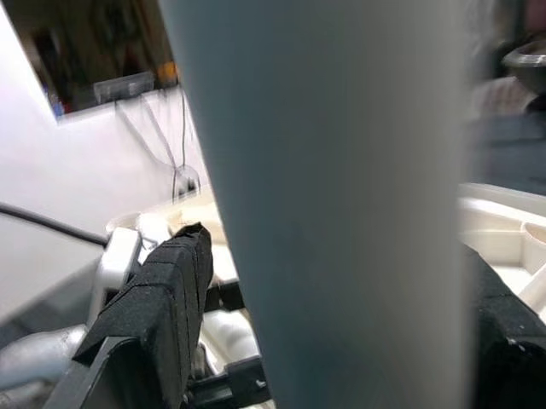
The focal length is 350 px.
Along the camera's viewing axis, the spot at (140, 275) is 76 mm out.
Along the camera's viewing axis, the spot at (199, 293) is 91 mm out.
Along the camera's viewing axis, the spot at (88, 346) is 61 mm out.
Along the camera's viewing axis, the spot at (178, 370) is 72 mm out.
